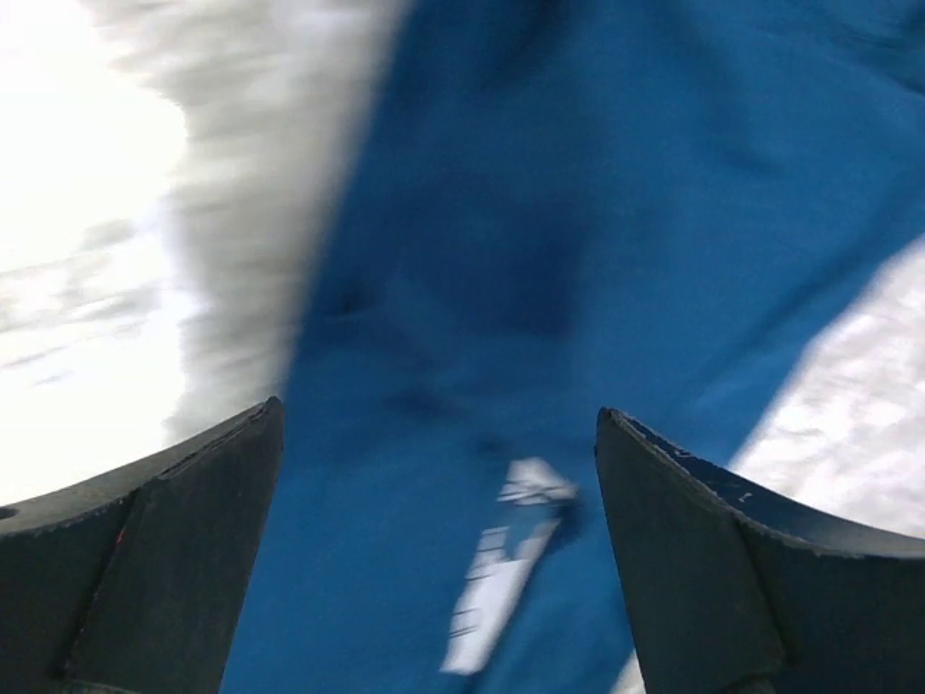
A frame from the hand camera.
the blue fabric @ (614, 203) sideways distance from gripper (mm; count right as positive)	60
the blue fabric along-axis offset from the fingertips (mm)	90
